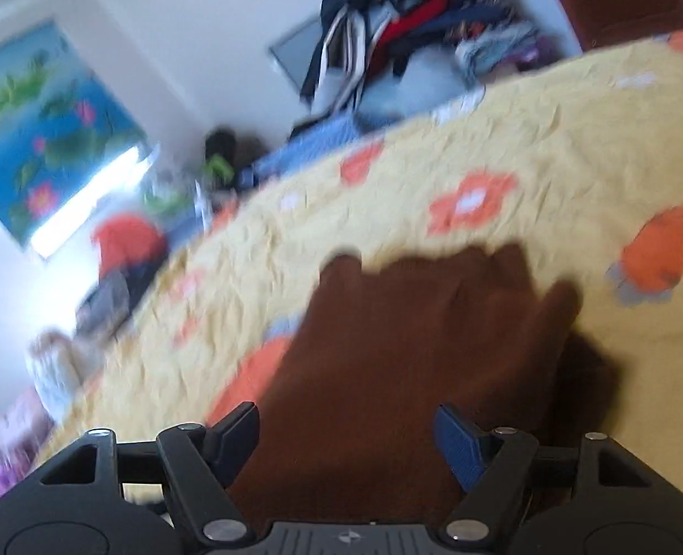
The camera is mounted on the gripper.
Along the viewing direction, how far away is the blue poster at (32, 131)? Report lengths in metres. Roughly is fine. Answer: It's 1.95 metres away.
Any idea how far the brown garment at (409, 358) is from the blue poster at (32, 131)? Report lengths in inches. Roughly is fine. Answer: It comes to 111 inches.
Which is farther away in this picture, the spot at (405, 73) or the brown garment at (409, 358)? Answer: The spot at (405, 73) is further away.
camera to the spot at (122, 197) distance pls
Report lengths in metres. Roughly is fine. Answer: About 2.33 metres from the camera.
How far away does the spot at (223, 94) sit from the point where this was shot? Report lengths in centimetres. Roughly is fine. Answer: The depth is 264 centimetres.
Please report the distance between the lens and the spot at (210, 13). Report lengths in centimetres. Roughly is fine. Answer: Estimated at 223 centimetres.
